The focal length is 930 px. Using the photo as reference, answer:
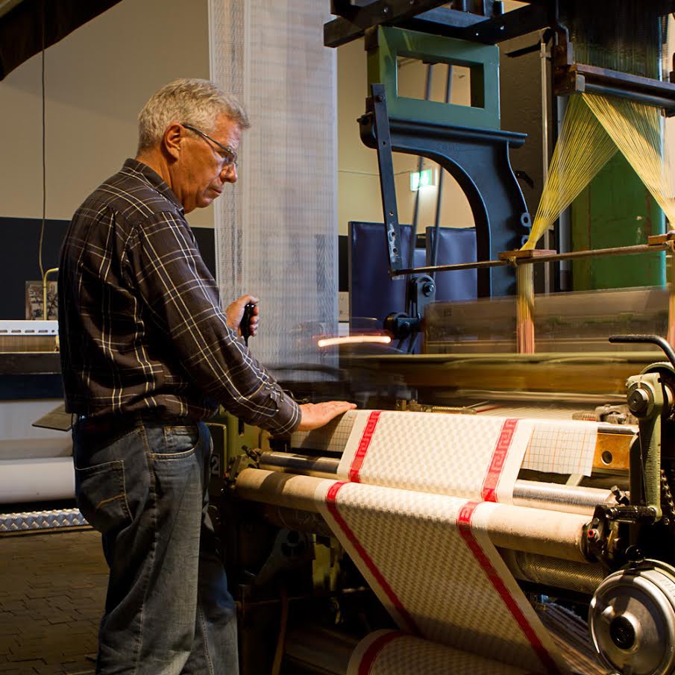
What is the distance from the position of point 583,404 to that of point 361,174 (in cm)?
762

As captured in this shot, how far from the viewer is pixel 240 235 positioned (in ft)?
7.95

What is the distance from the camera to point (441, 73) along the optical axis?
7809 millimetres

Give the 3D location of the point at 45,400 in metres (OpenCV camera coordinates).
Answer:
(-1.93, 0.42, 6.17)

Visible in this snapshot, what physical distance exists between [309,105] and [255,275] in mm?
500

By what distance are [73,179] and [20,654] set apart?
5.57 m

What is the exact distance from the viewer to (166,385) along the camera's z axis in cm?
164

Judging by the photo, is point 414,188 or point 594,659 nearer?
point 594,659

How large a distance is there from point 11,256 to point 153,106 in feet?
18.8

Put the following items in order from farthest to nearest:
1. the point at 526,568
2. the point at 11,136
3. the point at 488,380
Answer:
the point at 11,136 > the point at 488,380 > the point at 526,568

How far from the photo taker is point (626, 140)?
2.16 m

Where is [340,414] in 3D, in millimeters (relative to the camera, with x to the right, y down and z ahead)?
(6, 154, 1866)

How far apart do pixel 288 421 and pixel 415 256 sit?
8.70 feet

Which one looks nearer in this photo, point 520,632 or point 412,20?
point 520,632

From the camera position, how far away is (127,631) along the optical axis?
5.45 feet

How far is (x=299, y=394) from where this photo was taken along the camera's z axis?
6.89 ft

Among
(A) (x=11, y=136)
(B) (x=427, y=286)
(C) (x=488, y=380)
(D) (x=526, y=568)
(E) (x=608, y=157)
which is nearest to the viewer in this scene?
(D) (x=526, y=568)

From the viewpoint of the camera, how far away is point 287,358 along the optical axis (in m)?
2.44

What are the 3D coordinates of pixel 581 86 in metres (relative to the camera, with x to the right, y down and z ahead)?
(0.54, -0.56, 2.06)

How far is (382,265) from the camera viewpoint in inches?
161

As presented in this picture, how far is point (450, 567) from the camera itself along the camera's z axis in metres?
1.57

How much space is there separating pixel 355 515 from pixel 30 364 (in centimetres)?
278

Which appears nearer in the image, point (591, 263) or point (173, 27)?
point (591, 263)
